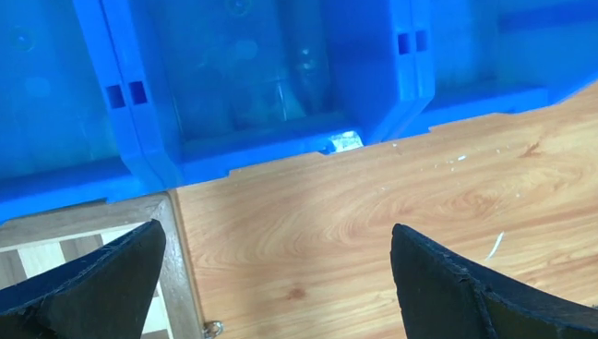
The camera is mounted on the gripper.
Is the spot at 53,263 more distant from the camera than 60 centimetres? Return a boolean.
Answer: False
Which one is more distant from the lens: the spot at 187,133 or the spot at 574,145?
Answer: The spot at 574,145
Which is closest to the camera between the spot at 271,66 and the spot at 61,271?
Answer: The spot at 61,271
the camera and the spot at 224,167 more than 10 centimetres apart? Return a boolean.
Answer: True
What is the depth value of the spot at 274,11?
Answer: 30.6 centimetres
